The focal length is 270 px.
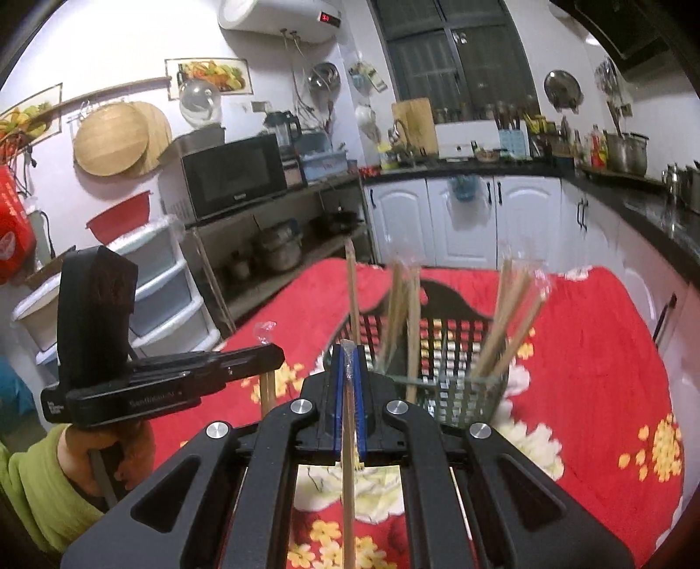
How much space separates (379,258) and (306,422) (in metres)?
1.885

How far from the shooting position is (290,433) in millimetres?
67

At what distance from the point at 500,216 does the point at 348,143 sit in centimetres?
123.4

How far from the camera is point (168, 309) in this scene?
81.3 cm

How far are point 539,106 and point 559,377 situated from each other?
201.3 centimetres

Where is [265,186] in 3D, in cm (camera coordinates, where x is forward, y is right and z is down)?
(97.2, -32.5, -39.5)

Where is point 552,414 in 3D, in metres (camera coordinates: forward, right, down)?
(0.218, 0.238, 0.149)

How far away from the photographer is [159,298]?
2.532ft

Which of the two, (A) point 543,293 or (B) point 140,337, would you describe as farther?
(B) point 140,337

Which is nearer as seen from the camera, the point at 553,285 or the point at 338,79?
the point at 553,285

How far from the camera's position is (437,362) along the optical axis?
0.294m

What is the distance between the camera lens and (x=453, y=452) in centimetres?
6.3

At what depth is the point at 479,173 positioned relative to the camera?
50.32 inches

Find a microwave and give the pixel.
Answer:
(232, 175)

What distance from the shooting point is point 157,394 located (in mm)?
96

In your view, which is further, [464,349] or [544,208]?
[544,208]

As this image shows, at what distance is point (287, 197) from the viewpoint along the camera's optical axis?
1.182 metres

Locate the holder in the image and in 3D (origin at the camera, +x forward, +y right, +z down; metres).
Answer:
(464,394), at (0.214, 0.106, 0.098)

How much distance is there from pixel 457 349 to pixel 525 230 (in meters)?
1.403
